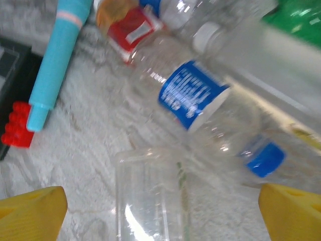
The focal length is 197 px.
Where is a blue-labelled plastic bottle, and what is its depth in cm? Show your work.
Pixel: (193, 92)
Opposite edges: (134, 51), (274, 170)
Apparent size = √((274 - 134)² + (170 - 51)²) = 184 px
True size ≈ 16.4 cm
Depth = focal length · true size / apparent size = 197 · 16.4 / 184 = 17.6 cm
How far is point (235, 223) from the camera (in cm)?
17.8
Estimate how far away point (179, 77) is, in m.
0.17
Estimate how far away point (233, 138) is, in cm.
19.4
